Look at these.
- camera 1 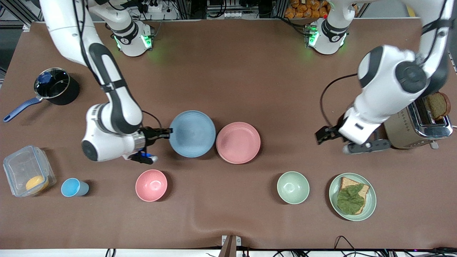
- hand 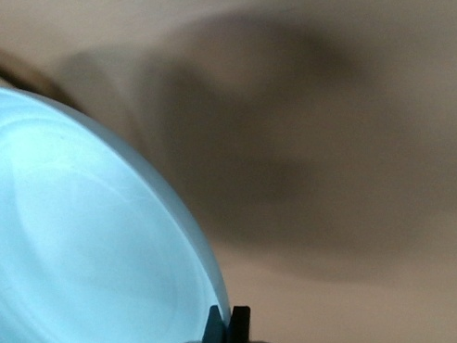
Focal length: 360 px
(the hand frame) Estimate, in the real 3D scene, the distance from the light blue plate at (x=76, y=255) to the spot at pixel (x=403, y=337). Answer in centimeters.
about 25.5 centimetres
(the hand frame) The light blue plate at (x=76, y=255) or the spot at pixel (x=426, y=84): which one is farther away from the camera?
the light blue plate at (x=76, y=255)
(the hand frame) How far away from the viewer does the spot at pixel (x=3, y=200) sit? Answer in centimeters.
about 20.0 centimetres
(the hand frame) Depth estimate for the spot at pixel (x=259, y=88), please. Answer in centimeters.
about 20.8 centimetres
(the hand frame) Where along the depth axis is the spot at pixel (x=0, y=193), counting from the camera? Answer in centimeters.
about 19.8 centimetres
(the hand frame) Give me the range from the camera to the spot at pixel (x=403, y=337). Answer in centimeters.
about 27.5 centimetres
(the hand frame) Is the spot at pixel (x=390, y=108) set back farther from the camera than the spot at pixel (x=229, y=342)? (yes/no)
yes
